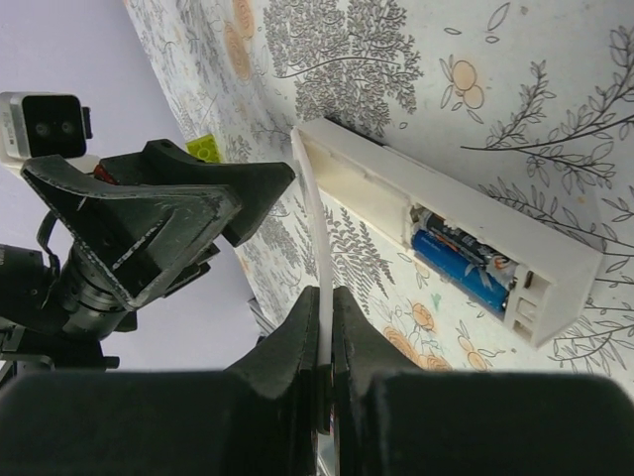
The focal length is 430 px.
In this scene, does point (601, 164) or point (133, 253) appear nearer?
point (601, 164)

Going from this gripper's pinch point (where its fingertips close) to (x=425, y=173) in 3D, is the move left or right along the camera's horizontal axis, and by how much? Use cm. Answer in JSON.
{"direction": "right", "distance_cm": 3.9}

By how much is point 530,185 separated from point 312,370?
0.097m

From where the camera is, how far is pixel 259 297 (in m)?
0.703

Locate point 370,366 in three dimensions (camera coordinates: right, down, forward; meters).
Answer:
(0.010, 0.024, 0.079)

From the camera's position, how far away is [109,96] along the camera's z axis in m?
0.702

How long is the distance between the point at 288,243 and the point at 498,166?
0.906 feet

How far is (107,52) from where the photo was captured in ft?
2.279

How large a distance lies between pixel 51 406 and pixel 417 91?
0.513 feet

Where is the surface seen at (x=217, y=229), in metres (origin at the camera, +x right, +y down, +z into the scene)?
(-0.051, -0.004, 0.224)

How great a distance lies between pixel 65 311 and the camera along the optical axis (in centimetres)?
30.5

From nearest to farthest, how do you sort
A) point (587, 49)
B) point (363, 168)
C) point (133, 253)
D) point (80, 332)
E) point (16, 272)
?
point (587, 49)
point (363, 168)
point (133, 253)
point (16, 272)
point (80, 332)

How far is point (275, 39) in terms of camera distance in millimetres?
244

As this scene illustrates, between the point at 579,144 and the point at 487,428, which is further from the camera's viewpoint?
the point at 579,144

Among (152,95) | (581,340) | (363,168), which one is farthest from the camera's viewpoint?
(152,95)

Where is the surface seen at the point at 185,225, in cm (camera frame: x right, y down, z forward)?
(-6.8, -0.6, 22.4)

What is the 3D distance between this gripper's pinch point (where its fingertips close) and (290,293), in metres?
0.340

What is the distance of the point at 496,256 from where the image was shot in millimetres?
132

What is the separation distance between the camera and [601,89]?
4.04 inches

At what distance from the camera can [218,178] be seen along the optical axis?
0.962 ft

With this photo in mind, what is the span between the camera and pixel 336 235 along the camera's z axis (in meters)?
0.292

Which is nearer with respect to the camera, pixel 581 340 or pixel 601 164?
pixel 601 164

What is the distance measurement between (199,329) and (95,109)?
41.5 centimetres

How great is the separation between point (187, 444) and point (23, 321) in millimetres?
318

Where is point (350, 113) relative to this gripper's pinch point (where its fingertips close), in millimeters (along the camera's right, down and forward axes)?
(12, -81, 60)

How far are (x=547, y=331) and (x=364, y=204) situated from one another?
0.084 metres

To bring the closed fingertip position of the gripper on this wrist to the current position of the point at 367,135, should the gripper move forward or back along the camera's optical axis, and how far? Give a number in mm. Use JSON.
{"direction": "forward", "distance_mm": 55}
